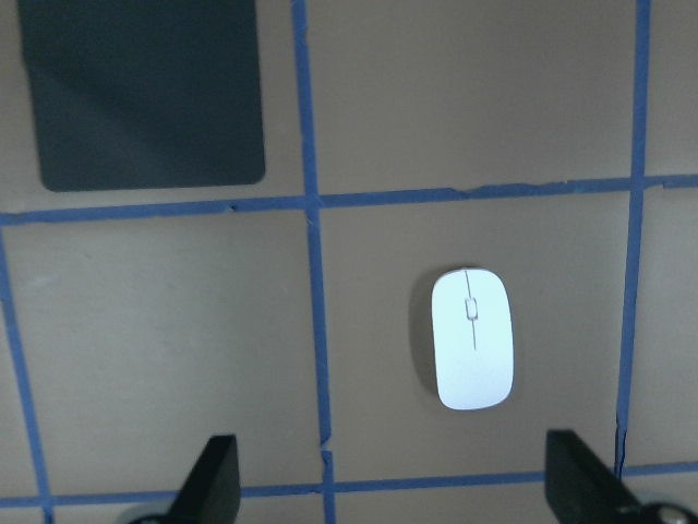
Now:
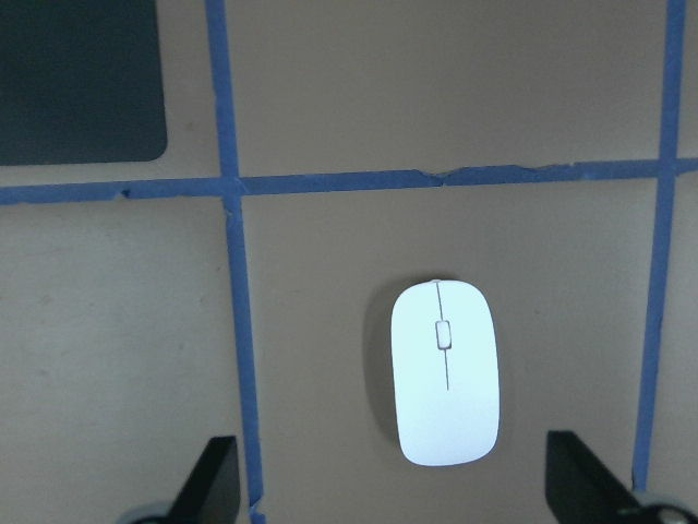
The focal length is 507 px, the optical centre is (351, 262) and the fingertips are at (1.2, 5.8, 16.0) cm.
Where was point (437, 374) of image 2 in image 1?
[466, 338]
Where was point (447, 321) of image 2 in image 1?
[474, 298]
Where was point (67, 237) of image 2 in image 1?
[188, 241]
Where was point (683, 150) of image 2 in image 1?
[648, 170]
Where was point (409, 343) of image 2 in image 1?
[446, 315]
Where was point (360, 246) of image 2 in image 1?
[407, 244]
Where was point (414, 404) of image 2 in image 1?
[450, 361]
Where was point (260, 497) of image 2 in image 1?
[328, 437]
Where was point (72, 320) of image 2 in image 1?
[190, 303]
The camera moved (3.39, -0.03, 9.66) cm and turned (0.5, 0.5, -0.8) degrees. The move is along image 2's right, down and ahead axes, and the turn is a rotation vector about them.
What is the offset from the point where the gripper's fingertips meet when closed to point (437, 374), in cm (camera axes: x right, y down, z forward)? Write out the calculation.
Same point in image 1: (466, 338)
Lens distortion: small
Corrected for the turn = (466, 338) rotated by (-0.5, -0.5, 0.8) degrees = (460, 344)
Shift in y = 344 - 374 = -30 px
Pixels from centre = 344 - 262 = 82 px
Depth = (focal length · move down - pixels from centre · move ahead) / shift = (507 · (-0.03) - 82 · 9.66) / (-30) = (-15.21 - 792.12) / (-30) = -807.33 / (-30) = 26.9 cm
Right of the camera = (x - centre x) · depth / focal length = (437 - 351) · 26.9 / 507 = 4.6 cm
Down from the camera = (y - centre y) · depth / focal length = (374 - 262) · 26.9 / 507 = 5.9 cm
Offset = (right, down, depth) - fingertips = (4.6, 5.9, 26.9) - (1.2, 5.8, 16.0) = (3.4, 0.1, 10.9) cm
If I closed now, would that point be between the fingertips? no
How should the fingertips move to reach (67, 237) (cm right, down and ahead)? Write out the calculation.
Same point in image 1: (188, 241)
Lens distortion: small
Corrected for the turn = (188, 241) rotated by (-0.5, -0.5, 0.8) degrees = (183, 243)
Shift in x = 183 - 67 = 116 px
Pixels from centre = 183 - 351 = -168 px
Depth = (focal length · move right - pixels from centre · move ahead) / shift = (507 · 3.39 - (-168) · 9.66) / 116 = (1718.73 - (-1622.88)) / 116 = 3341.61 / 116 = 28.8 cm
Right of the camera = (x - centre x) · depth / focal length = (67 - 351) · 28.8 / 507 = -16.1 cm
Down from the camera = (y - centre y) · depth / focal length = (237 - 262) · 28.8 / 507 = -1.4 cm
Offset = (right, down, depth) - fingertips = (-16.1, -1.4, 28.8) - (1.2, 5.8, 16.0) = (-17.3, -7.2, 12.8) cm
If I closed now, would that point be between the fingertips? no
